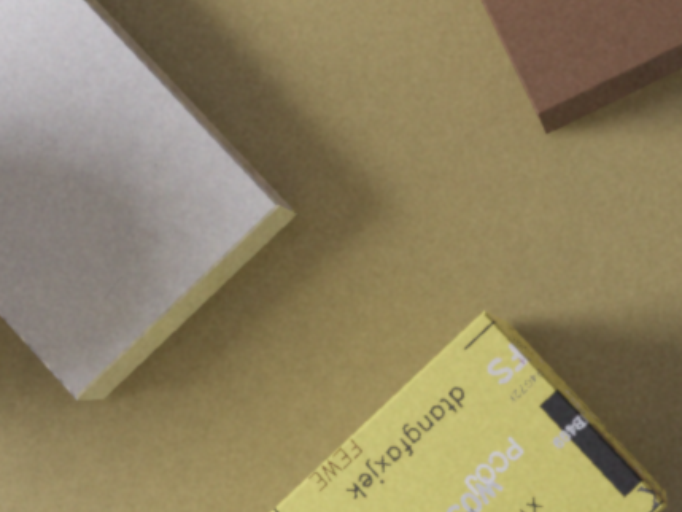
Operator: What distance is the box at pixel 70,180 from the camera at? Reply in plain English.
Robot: About 55.5 centimeters from the camera.
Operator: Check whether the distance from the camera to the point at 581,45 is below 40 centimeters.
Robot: no
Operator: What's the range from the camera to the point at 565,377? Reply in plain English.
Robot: Maybe 56.0 centimeters.
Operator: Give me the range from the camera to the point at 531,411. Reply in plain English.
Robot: Roughly 48.4 centimeters.
